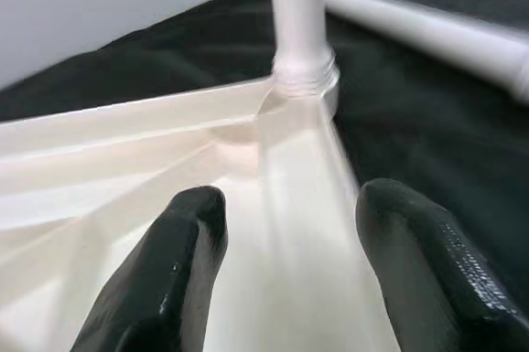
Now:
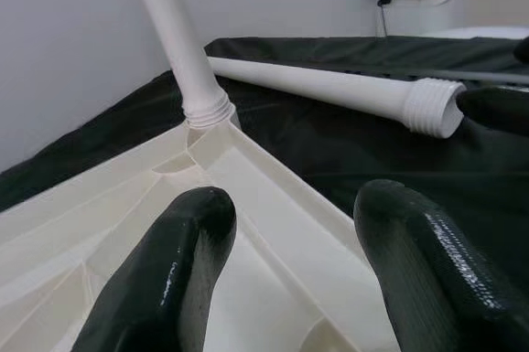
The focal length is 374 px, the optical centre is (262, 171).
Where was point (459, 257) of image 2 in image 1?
on the gripper
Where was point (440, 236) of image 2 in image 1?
on the gripper
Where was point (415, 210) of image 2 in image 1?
on the gripper
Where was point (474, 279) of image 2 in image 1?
on the gripper
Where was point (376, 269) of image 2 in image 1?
on the gripper
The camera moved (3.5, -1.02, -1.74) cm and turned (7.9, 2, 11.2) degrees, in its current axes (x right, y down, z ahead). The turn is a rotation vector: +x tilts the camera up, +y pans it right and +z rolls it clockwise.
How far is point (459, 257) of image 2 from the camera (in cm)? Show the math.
Match in image 1: it moves with the camera, so can't triangulate
Estimated depth ≈ 6.2 cm
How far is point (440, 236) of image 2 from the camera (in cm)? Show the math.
Match in image 1: it moves with the camera, so can't triangulate
Estimated depth ≈ 6.7 cm
